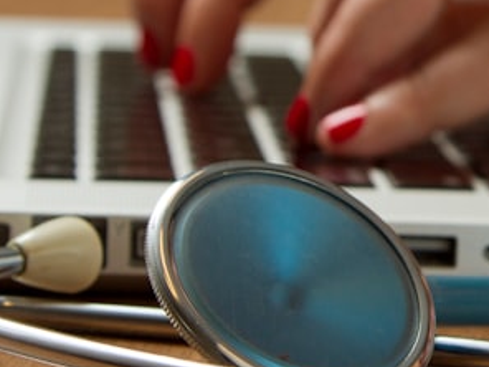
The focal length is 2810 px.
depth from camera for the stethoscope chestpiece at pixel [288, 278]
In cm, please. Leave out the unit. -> 40.5
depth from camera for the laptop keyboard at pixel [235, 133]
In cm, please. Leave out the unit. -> 56.1
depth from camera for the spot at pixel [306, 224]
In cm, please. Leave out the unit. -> 41.2
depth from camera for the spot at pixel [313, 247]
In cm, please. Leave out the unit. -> 41.0
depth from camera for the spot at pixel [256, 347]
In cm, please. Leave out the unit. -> 39.6
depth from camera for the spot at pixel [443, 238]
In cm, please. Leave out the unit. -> 45.8
